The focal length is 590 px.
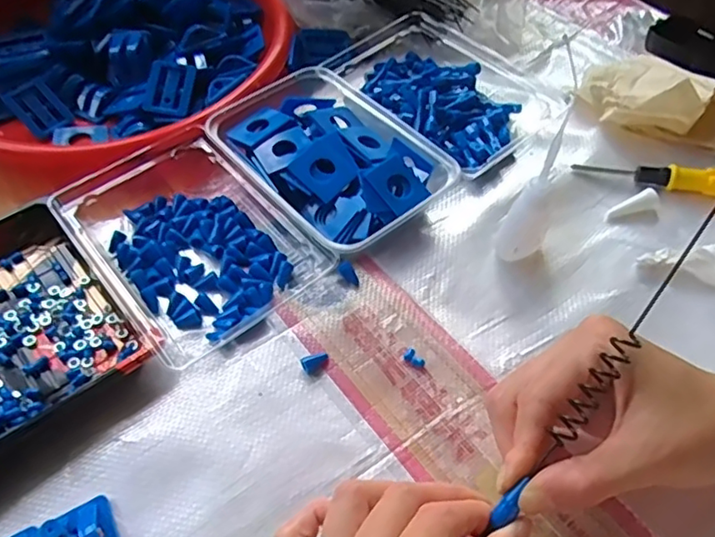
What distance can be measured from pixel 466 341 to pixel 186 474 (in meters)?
0.177

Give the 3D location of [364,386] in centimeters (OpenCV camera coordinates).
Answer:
(0.4, 6.9, 34.7)

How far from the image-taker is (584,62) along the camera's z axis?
542mm

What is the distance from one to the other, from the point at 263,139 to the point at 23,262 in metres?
0.187

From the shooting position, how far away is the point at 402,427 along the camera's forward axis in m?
0.332

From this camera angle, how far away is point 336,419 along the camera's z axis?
336mm

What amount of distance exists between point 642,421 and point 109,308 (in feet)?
1.027

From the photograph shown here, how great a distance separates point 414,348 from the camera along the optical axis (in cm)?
35.8

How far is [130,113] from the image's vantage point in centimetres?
47.2

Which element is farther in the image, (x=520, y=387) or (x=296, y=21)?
(x=296, y=21)

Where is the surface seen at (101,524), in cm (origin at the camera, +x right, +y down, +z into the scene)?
(-12.8, 12.8, 29.7)

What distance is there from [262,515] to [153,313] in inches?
5.97

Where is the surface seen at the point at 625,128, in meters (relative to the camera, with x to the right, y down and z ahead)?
(0.211, -0.110, 0.468)

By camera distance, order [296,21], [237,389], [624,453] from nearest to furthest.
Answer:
1. [624,453]
2. [237,389]
3. [296,21]

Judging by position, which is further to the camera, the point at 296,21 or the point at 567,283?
the point at 296,21

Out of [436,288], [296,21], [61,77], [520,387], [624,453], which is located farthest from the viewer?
[296,21]

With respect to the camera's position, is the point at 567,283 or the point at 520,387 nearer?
the point at 520,387

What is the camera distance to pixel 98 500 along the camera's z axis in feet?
1.019

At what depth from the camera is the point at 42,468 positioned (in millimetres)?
328

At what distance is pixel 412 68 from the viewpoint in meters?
0.518

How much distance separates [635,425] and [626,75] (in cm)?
34.5

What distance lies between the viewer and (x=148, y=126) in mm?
470

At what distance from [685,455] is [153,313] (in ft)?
1.006
